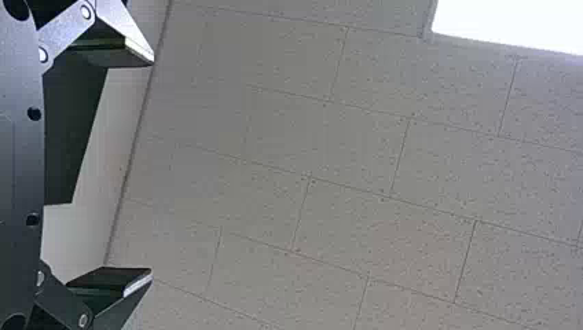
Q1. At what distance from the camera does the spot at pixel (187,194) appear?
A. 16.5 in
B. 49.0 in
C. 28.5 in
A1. B. 49.0 in

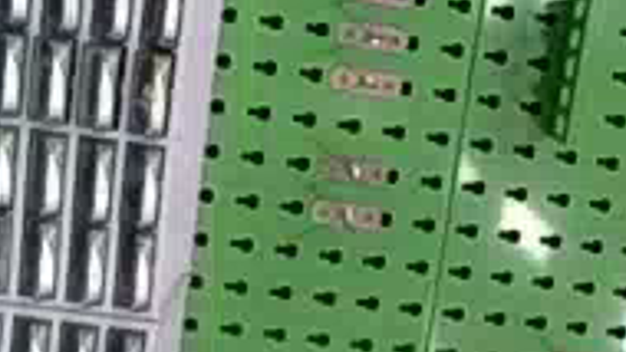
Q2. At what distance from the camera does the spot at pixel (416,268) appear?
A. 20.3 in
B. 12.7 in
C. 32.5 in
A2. C. 32.5 in

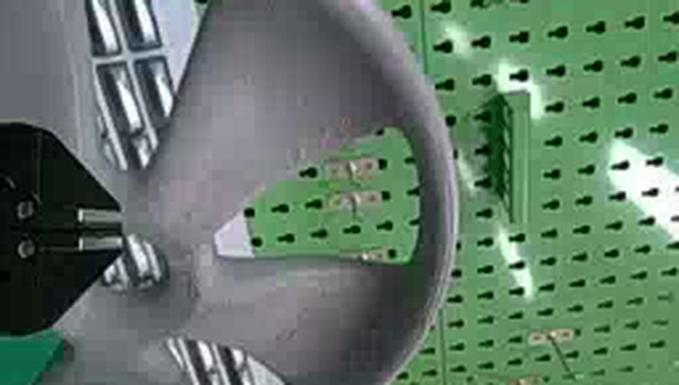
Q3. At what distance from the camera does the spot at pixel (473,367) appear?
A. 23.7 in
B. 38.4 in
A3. B. 38.4 in

